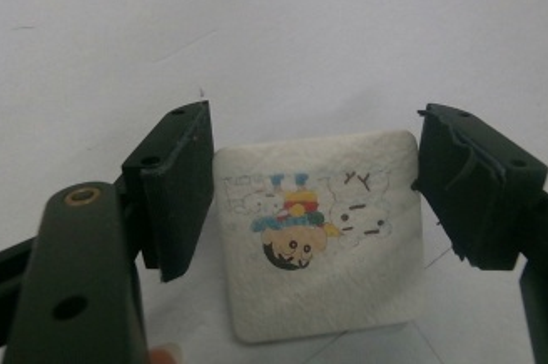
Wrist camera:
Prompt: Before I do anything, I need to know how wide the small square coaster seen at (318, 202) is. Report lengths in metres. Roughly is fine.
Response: I'd say 0.05 m.

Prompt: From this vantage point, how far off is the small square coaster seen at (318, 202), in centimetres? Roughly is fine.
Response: Maybe 10 cm.

